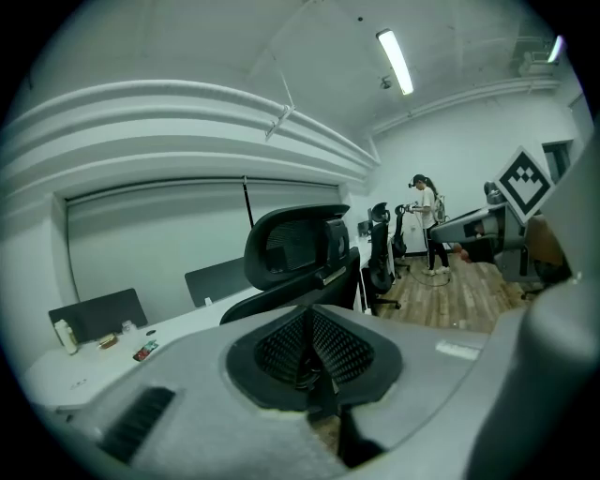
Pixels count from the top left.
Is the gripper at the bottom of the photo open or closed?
The two black, textured fingers look closed or nearly closed, as they meet along the middle.
Compared with the spot at pixel (240, 149), is the chair near (298, 248) farther from the camera? (yes/no)
No.
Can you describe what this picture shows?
A fisheye view of an office-like room with black office chairs, a white desk along the wall, a person standing on a wood-look floor in the background, and black gripper fingers in the foreground.
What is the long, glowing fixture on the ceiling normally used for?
It is used to light the room.
